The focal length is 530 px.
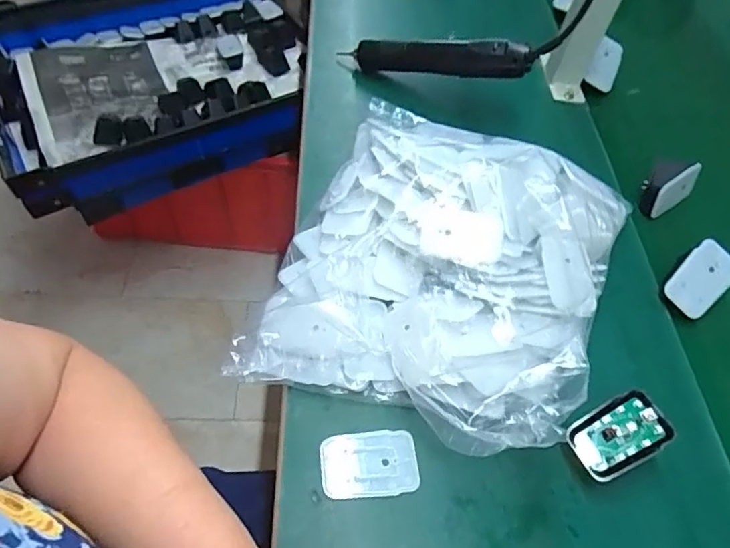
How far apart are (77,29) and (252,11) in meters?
0.386

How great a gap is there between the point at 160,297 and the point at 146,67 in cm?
52.4

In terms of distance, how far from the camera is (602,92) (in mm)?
665

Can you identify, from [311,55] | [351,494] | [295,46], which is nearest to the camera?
[351,494]

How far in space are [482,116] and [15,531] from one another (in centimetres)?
63.2

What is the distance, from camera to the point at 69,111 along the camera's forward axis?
36.11 inches

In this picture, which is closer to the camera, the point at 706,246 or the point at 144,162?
the point at 706,246

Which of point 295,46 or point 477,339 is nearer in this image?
point 477,339

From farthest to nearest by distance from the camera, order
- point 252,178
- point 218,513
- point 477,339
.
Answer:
point 252,178, point 477,339, point 218,513

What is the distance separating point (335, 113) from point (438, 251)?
0.783 ft

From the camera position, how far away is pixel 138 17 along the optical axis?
1121 millimetres

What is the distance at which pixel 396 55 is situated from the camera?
61.3cm

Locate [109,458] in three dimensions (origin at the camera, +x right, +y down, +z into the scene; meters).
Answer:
(-0.144, 0.104, 0.298)

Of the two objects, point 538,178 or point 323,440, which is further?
point 538,178

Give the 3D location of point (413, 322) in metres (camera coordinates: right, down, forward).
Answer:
(0.039, 0.039, 0.425)

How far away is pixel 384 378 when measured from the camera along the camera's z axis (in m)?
0.416

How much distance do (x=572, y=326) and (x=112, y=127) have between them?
80.5 centimetres

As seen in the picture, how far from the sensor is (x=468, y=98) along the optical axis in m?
0.665

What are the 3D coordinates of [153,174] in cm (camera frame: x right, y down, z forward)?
(-36.2, -17.1, 90.4)

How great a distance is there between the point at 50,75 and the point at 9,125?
0.428 ft

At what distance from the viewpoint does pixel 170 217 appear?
1289mm

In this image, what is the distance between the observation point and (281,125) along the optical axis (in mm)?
953

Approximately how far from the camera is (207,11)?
114.2 cm
